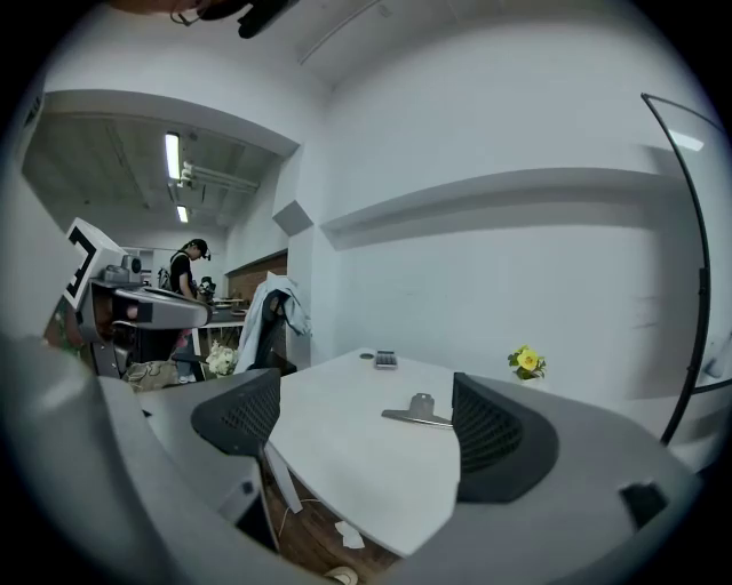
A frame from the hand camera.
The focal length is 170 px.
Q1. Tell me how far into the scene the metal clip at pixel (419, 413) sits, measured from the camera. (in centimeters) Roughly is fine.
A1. 34 cm

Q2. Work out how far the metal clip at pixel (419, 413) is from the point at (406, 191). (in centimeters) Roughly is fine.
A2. 80 cm

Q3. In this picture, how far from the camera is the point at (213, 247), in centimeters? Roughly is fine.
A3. 391 cm

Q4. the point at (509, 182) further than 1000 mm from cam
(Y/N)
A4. N

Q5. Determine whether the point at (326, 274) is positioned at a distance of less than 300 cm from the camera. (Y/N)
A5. Y

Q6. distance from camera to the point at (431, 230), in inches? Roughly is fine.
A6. 31 in

